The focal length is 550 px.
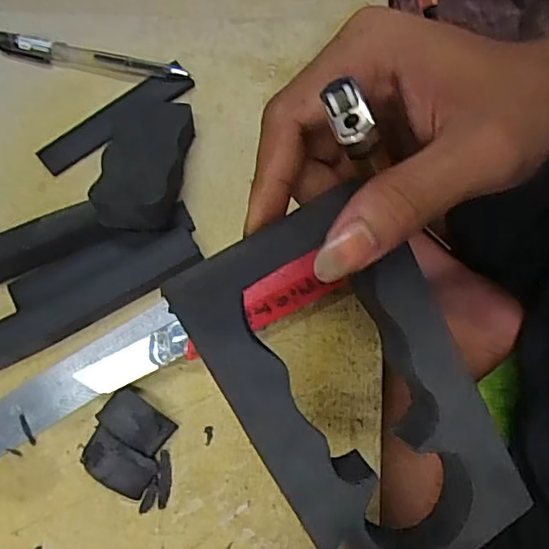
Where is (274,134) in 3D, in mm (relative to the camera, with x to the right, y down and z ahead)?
(0, -47, 188)

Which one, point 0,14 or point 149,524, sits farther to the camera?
point 0,14

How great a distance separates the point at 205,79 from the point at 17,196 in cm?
14.5

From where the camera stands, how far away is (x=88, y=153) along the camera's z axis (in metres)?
0.36

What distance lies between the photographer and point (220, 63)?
379mm

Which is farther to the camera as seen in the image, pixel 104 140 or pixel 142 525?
pixel 104 140

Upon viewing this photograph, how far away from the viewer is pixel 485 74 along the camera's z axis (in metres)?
0.18

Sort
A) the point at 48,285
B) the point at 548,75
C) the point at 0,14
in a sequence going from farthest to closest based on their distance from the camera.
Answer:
the point at 0,14
the point at 48,285
the point at 548,75

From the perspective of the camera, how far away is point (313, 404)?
0.991 ft

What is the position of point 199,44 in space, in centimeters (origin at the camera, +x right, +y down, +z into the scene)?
(-5.2, -15.9, 38.7)

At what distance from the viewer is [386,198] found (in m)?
0.17

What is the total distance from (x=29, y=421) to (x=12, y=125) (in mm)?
197

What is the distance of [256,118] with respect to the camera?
1.186 ft

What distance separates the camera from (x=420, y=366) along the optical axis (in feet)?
0.65

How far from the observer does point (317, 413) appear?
301 mm

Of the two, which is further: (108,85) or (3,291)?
(108,85)

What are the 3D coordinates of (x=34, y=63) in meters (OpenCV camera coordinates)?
(-0.165, -0.145, 0.390)

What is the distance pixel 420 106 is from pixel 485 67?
0.92 inches

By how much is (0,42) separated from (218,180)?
0.629ft

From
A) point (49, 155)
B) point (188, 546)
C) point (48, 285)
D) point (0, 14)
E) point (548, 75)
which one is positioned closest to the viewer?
point (548, 75)

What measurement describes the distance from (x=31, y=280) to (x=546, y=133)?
28.2 centimetres

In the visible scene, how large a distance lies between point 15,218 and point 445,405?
0.29 meters

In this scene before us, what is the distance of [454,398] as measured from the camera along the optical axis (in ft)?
0.65
